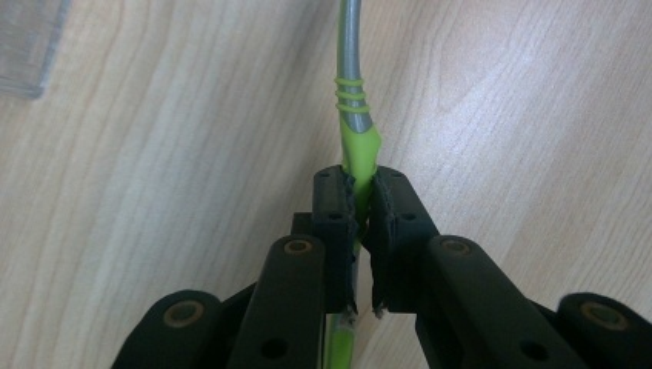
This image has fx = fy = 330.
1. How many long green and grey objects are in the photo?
There is one long green and grey object.
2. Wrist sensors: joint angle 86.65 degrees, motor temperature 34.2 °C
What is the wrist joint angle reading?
86.65 degrees
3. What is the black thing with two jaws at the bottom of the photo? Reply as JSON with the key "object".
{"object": "gripper"}
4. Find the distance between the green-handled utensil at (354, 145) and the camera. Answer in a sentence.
The green-handled utensil at (354, 145) appears at a camera distance of 9.6 centimetres.
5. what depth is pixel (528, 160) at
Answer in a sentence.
The distance between the lens and pixel (528, 160) is 12.8 centimetres.
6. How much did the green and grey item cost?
The photo doesn't show what it cost, so I can't tell.
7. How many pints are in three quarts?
6 pints
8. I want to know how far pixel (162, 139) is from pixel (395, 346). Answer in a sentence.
In the real scene, pixel (162, 139) and pixel (395, 346) are separated by 12.4 centimetres, point to point.
